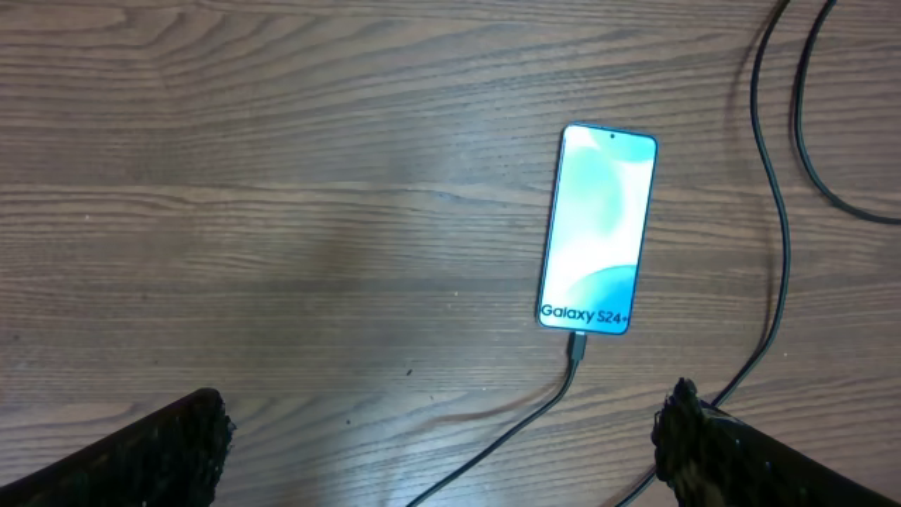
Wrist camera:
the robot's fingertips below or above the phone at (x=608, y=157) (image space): below
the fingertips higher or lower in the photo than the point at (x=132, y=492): higher
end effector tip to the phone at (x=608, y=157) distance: 303 mm
